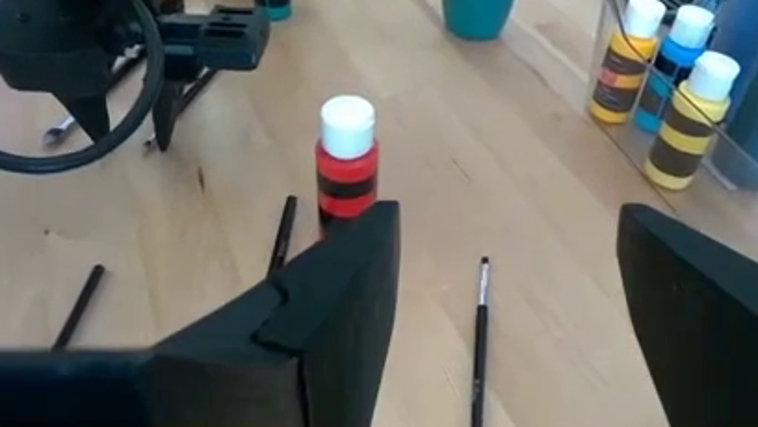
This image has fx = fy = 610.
Question: To get closer to the yellow paint bottle at <699, 104>, which way should the gripper slide sideways in the camera's view, right or left?
Answer: Right.

Question: If the wrist turned the camera away from the blue bottle at <682, 45>, would it be turning left or right?
Answer: Left.

